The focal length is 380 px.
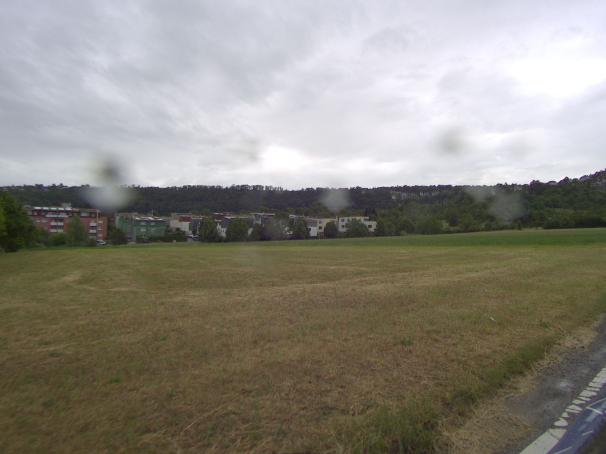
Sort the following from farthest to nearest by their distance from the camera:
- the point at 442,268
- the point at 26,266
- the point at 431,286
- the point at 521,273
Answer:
the point at 26,266, the point at 442,268, the point at 521,273, the point at 431,286

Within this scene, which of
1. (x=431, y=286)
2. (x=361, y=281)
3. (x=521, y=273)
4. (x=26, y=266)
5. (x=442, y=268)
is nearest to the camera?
(x=431, y=286)

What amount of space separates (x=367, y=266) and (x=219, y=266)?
20.5 ft

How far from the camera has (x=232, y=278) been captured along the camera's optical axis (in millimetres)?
11732

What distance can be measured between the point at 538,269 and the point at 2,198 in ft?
167

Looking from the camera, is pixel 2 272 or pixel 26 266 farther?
pixel 26 266

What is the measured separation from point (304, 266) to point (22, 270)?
11455 millimetres

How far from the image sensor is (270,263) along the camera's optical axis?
1712cm

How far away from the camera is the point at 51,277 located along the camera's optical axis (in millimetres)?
12468

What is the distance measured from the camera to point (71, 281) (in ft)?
38.2

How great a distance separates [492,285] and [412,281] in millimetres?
1927

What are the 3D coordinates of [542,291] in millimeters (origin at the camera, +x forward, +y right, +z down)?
(8628, 5432, 1411)

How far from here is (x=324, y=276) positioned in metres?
11.7

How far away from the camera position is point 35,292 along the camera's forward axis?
9.49 metres

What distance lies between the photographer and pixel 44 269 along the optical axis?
14863 mm

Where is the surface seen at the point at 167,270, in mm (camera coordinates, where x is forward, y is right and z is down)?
(14229, -5137, 1591)

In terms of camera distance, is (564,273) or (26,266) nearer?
(564,273)

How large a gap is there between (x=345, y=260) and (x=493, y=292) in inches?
429

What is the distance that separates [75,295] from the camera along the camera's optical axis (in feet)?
28.8

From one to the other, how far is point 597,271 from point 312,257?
499 inches

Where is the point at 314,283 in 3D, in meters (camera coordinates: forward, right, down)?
(9.75, 0.30, 1.42)

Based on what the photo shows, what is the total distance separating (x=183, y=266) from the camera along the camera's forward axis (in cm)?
1575

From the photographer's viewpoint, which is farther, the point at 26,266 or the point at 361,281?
the point at 26,266
